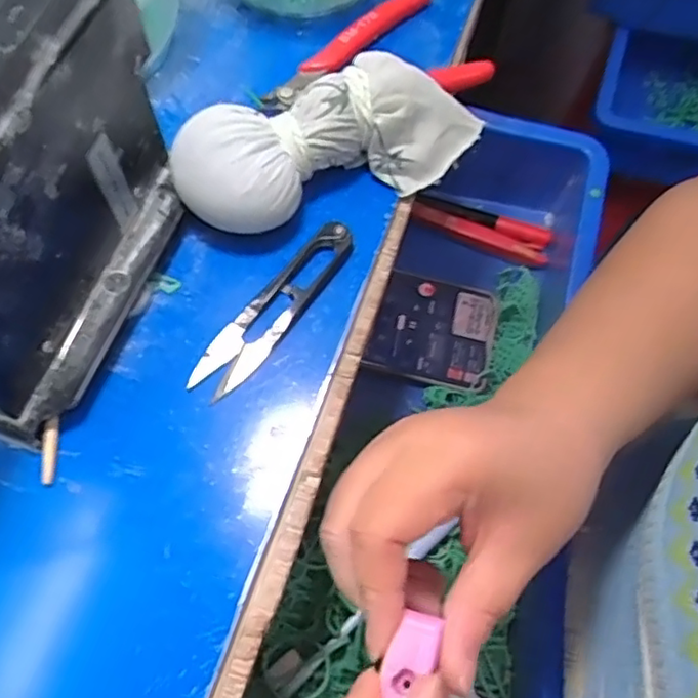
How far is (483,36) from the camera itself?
0.901 m

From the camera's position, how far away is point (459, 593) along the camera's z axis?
212 millimetres

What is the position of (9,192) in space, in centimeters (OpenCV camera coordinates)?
(-11.3, -5.2, 21.5)

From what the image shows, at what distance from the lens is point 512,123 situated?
432 millimetres

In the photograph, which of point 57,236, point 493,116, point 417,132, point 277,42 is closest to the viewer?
point 57,236

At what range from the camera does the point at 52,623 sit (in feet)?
0.801

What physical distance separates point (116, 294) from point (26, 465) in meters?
0.084

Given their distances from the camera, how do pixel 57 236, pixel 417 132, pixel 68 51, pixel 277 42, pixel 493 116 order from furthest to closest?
1. pixel 493 116
2. pixel 277 42
3. pixel 417 132
4. pixel 57 236
5. pixel 68 51

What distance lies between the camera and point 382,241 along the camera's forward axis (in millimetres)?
324

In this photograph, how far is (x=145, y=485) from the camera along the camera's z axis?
0.268 metres

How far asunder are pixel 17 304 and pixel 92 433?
0.066 m

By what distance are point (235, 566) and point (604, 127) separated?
544 mm

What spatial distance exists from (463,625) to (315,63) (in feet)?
0.967

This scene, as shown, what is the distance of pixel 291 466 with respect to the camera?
27.5 cm

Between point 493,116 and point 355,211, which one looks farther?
point 493,116

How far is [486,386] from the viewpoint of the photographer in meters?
0.441

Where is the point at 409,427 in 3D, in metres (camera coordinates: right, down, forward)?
(0.021, 0.028, 0.227)

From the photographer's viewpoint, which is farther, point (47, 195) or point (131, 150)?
point (131, 150)

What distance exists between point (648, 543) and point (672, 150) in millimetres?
478

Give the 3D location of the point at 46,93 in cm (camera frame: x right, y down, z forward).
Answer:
(-10.3, -8.6, 22.0)

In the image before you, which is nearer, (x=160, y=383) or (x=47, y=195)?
(x=47, y=195)

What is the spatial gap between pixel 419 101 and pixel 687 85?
0.518 meters

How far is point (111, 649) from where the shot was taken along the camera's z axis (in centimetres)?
24.0
